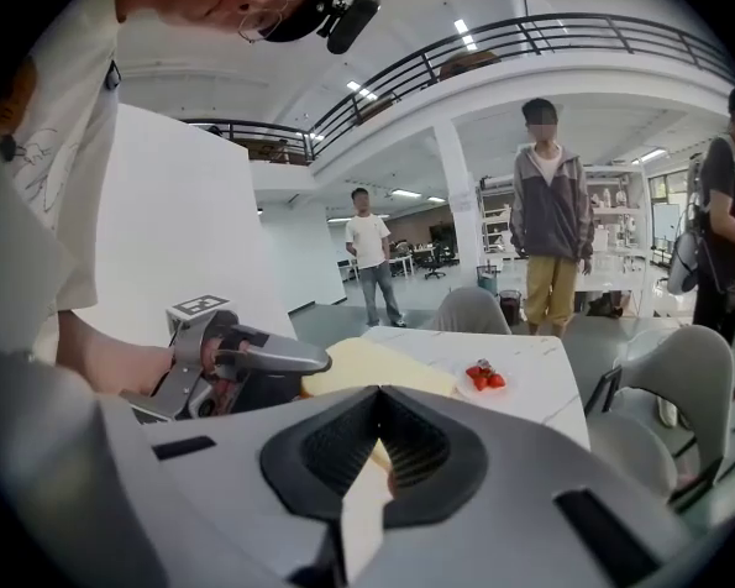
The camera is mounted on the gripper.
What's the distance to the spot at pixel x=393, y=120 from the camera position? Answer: 71 inches
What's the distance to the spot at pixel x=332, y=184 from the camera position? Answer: 123 inches
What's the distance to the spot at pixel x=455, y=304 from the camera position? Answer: 35 inches
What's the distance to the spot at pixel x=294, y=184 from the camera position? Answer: 112 inches
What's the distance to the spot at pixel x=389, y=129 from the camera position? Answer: 75 inches
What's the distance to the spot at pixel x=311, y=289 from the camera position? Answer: 182 inches
